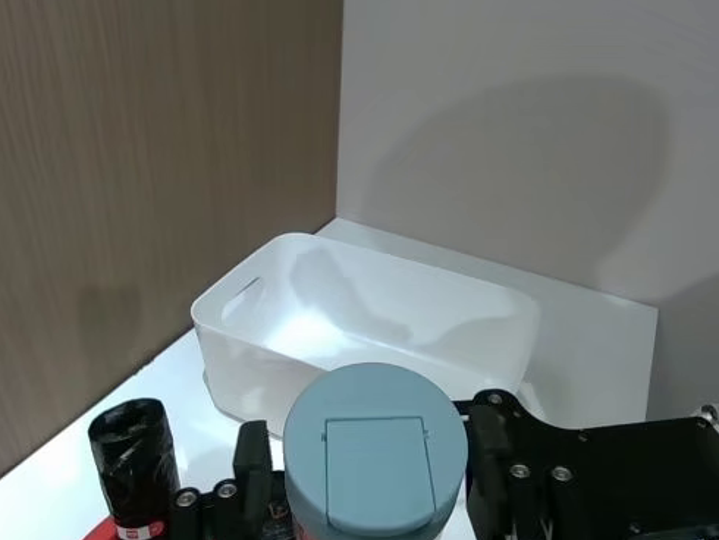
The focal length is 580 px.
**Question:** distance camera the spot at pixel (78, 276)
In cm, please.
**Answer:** Approximately 51.9 cm.

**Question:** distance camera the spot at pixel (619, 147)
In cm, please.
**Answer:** Approximately 69.9 cm.

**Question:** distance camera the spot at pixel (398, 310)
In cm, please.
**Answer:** Approximately 65.7 cm.

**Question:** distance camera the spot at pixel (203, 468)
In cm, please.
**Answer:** Approximately 52.6 cm.

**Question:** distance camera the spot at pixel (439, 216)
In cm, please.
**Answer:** Approximately 86.2 cm.

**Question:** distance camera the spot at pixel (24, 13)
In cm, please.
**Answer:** Approximately 40.1 cm.

